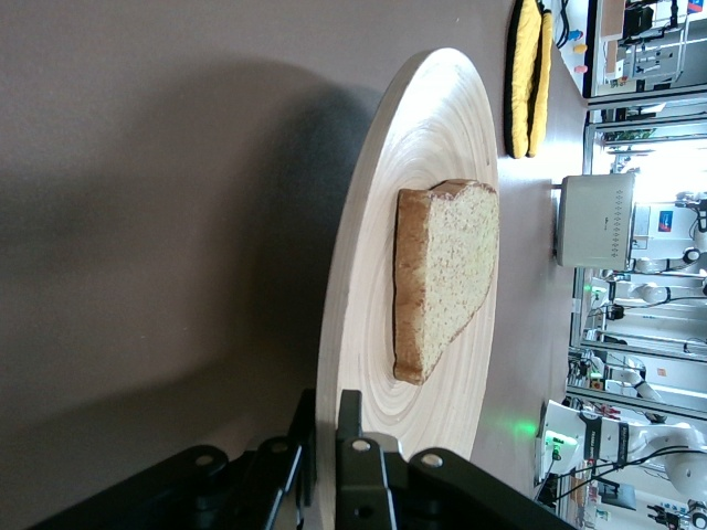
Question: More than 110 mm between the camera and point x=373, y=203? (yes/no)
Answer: Yes.

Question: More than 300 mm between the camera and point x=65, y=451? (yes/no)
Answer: No.

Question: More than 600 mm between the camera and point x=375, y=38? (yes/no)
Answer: No.

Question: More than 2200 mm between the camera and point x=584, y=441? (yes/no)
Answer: No.

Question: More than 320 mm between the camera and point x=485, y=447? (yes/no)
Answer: Yes.

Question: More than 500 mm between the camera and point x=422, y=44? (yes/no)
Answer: No.

